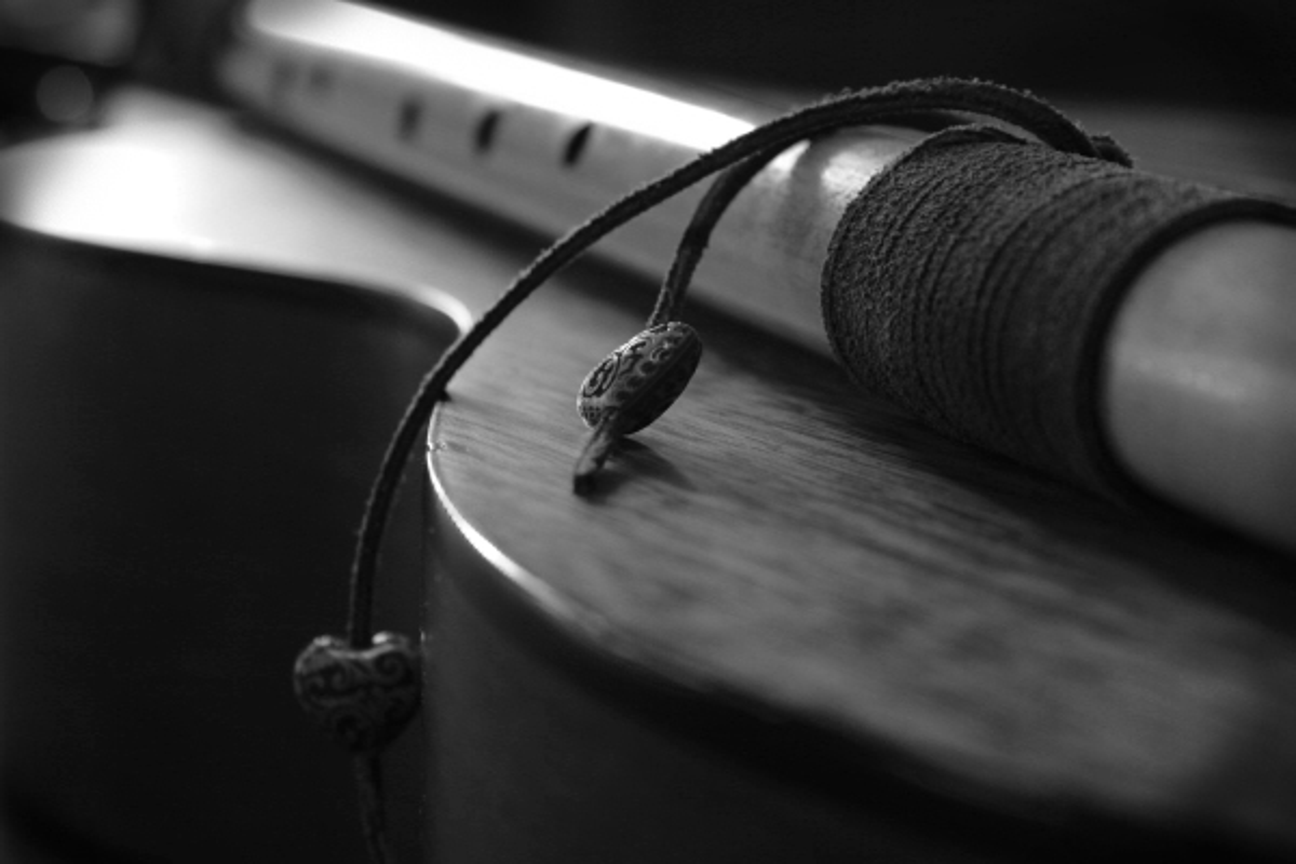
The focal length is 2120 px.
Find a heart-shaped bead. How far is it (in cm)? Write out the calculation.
Position in the image: (359, 687)
Edges: (292, 681), (420, 694)
Size in the image = √((420 − 292)² + (694 − 681)²) = 129 px
Real size ≈ 1.1 cm
Depth = focal length × real size / size in the image = 2120 × 1.1 / 129 = 18.1 cm
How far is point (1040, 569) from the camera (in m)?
0.165
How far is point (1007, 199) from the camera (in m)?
0.182
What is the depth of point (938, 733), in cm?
14.2
